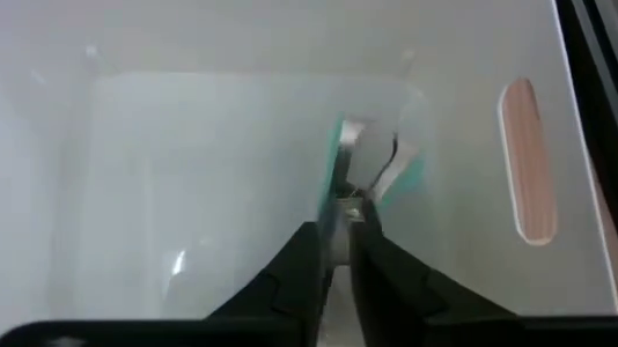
What is the distance between the camera and the white bin @ column 228, row 135? Reply in plain English. Not visible? Then just say 'can't see it'.
The distance from the camera to the white bin @ column 228, row 135 comes out to 0.179m.

Is the point at column 10, row 50 less than 0.24m out from the lens?
yes

What's the distance between the point at column 457, row 270 and the point at column 276, row 46? Reply in plain English.
The real-world distance between the point at column 457, row 270 and the point at column 276, row 46 is approximately 0.123m.

